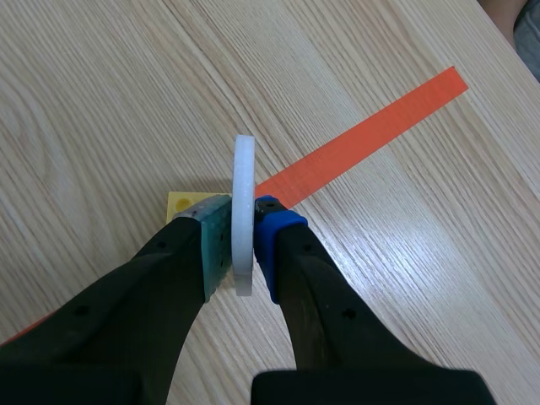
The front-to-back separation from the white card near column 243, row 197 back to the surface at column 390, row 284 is 0.088 meters.
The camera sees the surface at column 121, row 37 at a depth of 0.183 meters.
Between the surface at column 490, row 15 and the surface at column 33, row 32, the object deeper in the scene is the surface at column 490, row 15.
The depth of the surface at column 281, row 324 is 0.169 meters.
